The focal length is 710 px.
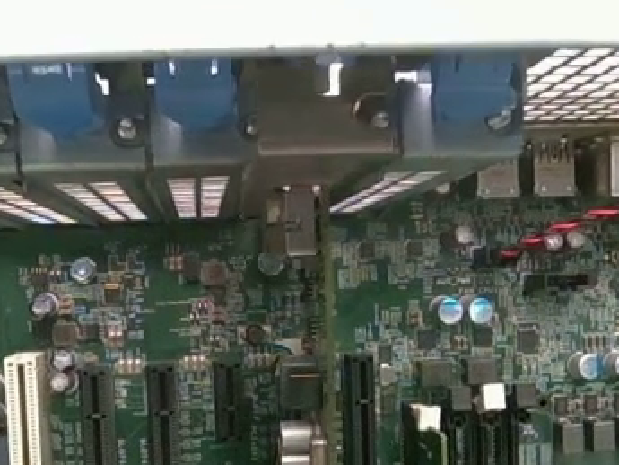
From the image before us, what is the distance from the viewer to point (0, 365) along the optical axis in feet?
0.68

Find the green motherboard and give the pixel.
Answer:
(171, 316)

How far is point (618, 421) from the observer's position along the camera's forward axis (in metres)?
0.23

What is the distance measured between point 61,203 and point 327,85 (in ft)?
0.23

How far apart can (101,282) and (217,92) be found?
12.8 centimetres

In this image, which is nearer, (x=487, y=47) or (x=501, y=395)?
(x=487, y=47)

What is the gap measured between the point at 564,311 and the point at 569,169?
47 millimetres

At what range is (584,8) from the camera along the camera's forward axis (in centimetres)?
8.0

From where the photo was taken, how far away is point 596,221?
0.24m

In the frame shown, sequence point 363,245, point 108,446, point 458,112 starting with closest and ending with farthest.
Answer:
point 458,112
point 108,446
point 363,245

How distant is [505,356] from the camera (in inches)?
9.15

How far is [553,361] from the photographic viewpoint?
0.770 feet

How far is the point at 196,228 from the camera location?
0.22 m

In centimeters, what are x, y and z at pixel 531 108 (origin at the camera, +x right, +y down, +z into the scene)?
(5.6, -3.1, 18.9)

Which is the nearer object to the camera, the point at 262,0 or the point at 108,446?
the point at 262,0

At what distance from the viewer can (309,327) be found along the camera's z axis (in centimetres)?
22.3

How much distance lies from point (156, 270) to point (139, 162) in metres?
0.11

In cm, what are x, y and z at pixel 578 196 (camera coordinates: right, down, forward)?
(8.3, -1.1, 22.7)
